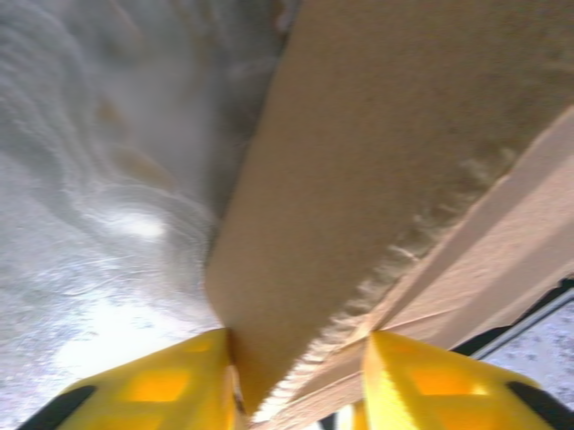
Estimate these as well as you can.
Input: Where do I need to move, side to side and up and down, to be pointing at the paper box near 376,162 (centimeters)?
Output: Shift it 1.2 cm right and 5.6 cm up.
